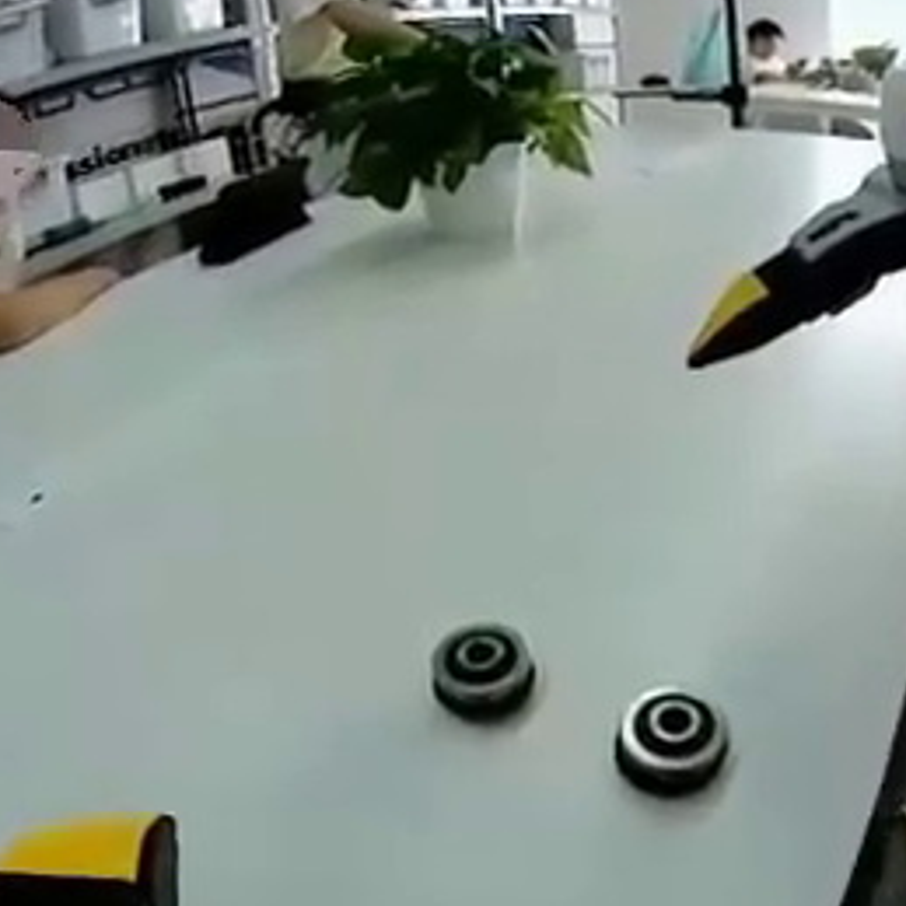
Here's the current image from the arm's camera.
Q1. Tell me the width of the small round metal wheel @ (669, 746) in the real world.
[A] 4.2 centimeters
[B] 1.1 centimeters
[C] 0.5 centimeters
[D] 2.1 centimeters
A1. [A] 4.2 centimeters

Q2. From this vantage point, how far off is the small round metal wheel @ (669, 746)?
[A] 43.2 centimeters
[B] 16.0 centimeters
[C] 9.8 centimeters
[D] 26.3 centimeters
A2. [D] 26.3 centimeters

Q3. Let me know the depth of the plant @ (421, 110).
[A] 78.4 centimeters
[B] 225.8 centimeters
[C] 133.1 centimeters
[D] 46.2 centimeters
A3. [A] 78.4 centimeters

